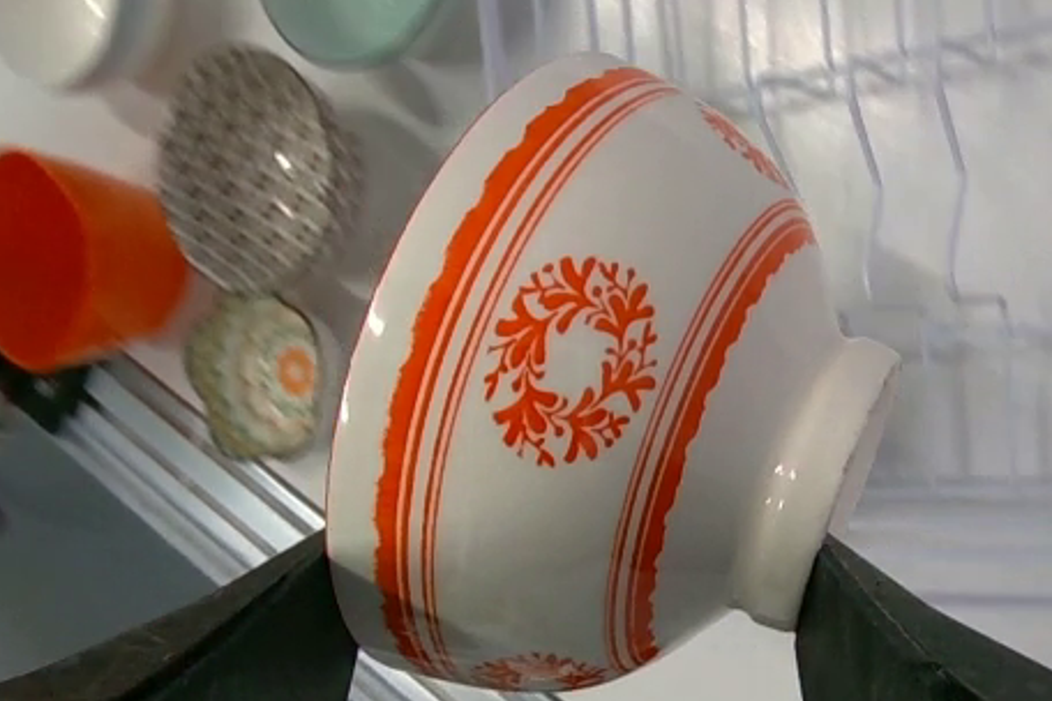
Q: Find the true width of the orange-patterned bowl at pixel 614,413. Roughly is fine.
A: About 7cm
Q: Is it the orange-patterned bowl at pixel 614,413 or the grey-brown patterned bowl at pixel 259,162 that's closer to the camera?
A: The orange-patterned bowl
